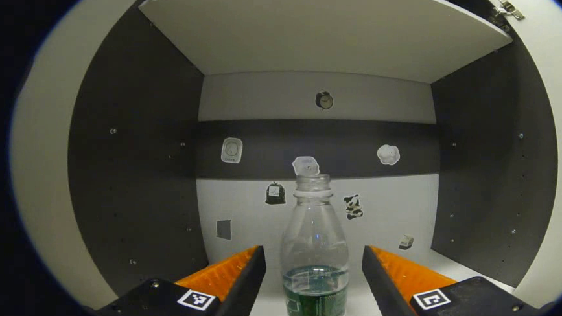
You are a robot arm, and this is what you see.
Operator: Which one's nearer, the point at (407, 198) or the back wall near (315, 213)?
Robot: The back wall near (315, 213) is nearer the lens.
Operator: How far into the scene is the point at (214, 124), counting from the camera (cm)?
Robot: Close to 35.7 cm.
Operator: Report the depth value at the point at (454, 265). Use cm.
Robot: Somewhere near 23.8 cm.
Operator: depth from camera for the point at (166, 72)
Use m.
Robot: About 0.237 m from the camera.
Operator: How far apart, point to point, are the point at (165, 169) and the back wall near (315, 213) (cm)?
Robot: Approximately 21.5 cm.
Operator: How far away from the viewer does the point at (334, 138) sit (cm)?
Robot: The camera is 35.3 cm from the point at (334, 138).
